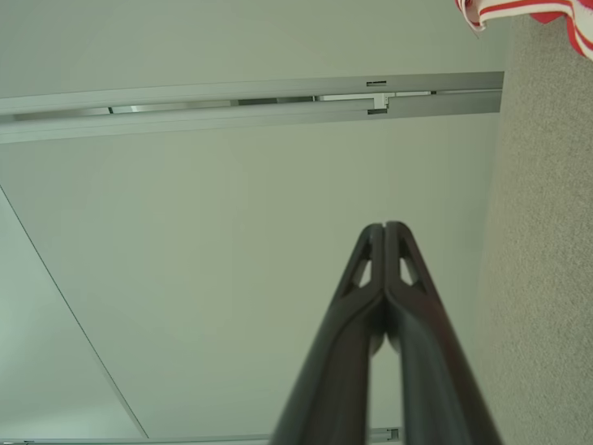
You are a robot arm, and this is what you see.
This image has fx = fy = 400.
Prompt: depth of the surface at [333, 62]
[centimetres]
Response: I'd estimate 56.7 cm.

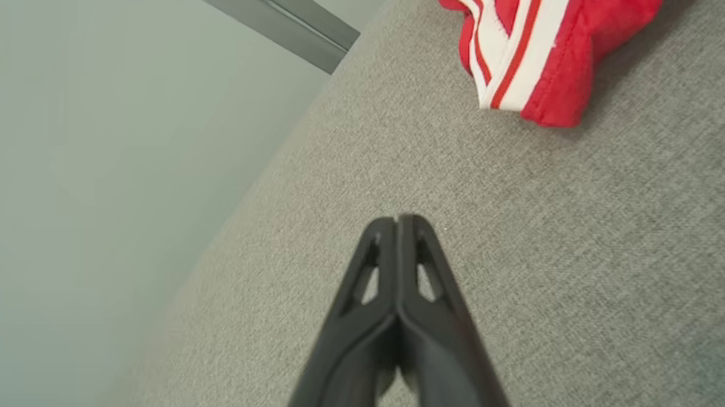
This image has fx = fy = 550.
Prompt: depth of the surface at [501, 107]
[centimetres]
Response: I'd estimate 18.8 cm.

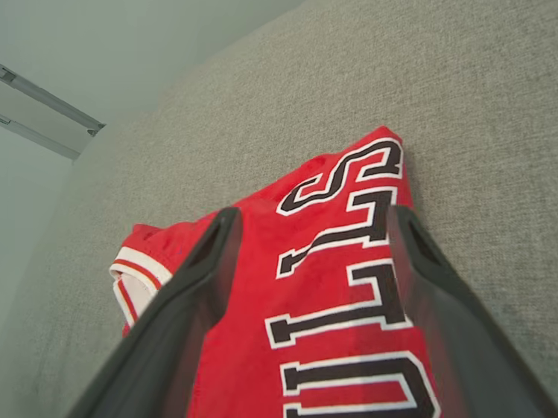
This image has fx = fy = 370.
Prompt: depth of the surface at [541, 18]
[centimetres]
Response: I'd estimate 16.4 cm.

